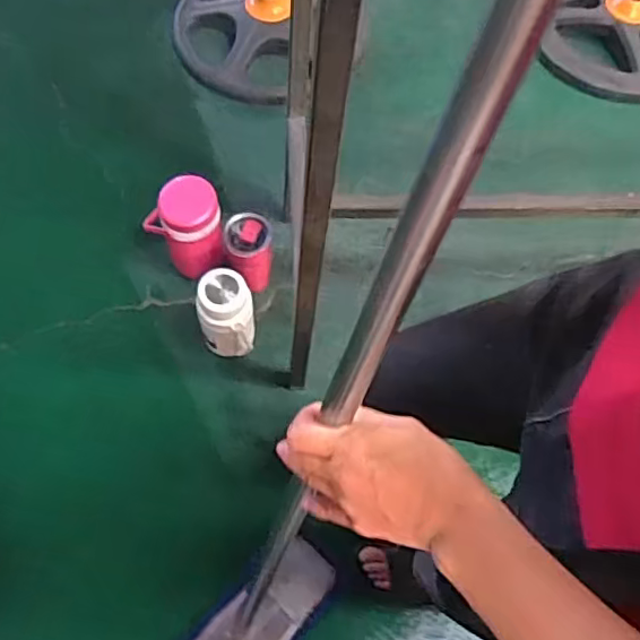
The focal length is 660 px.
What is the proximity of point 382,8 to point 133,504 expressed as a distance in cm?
134.4

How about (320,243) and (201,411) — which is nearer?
(320,243)

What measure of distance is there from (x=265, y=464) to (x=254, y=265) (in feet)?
1.216

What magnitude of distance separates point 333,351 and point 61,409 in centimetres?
52.6

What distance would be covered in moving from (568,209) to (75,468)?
951mm

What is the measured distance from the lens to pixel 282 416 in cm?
123.4

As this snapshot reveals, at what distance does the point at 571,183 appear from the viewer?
161.8 cm

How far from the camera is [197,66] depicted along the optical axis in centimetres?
154.6

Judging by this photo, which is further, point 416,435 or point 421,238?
point 416,435

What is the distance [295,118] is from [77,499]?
75.9 cm

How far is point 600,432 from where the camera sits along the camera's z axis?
0.381 m

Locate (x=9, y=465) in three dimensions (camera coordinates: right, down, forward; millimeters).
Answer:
(-567, 265, 1189)

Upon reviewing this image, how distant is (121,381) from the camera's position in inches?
48.82

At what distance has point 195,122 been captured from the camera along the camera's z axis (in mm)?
1548

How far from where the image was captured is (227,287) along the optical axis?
1.124 m

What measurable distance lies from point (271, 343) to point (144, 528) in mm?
398

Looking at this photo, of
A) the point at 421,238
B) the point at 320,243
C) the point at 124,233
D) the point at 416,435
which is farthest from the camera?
the point at 124,233

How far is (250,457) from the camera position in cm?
120.3

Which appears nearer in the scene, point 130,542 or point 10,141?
point 130,542

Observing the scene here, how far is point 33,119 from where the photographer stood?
1819 mm

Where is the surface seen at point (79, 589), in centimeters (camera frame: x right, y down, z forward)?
(-45.6, 51.0, 125.6)

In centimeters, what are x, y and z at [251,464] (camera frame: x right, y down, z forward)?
(-12.4, 25.8, 119.8)

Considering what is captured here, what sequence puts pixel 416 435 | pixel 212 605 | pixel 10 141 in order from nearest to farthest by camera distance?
pixel 416 435
pixel 212 605
pixel 10 141
